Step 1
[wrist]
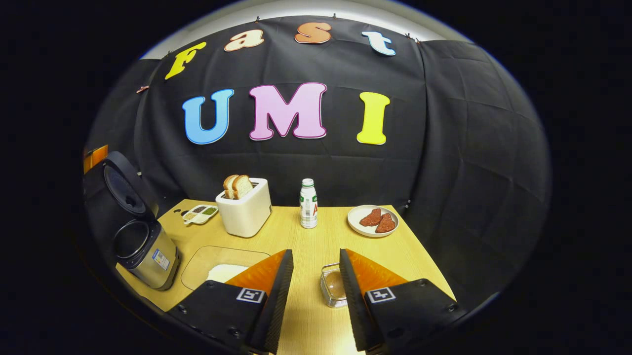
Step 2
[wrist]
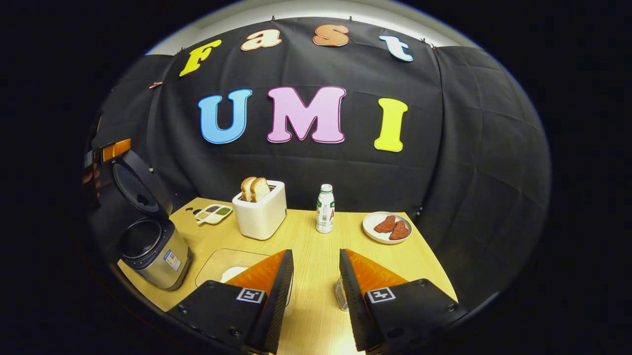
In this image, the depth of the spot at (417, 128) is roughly 70.5 cm.
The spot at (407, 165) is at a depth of 78.2 cm.
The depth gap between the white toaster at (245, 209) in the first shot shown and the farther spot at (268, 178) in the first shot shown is 33.4 cm.
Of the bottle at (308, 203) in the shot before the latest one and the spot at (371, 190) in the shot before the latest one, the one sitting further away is the spot at (371, 190) in the shot before the latest one.
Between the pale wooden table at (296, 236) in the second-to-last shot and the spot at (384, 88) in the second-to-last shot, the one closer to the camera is the pale wooden table at (296, 236) in the second-to-last shot.
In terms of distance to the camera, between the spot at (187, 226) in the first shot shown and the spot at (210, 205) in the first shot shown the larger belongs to the spot at (210, 205) in the first shot shown.
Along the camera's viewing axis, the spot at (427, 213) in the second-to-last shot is 77.3 cm out.
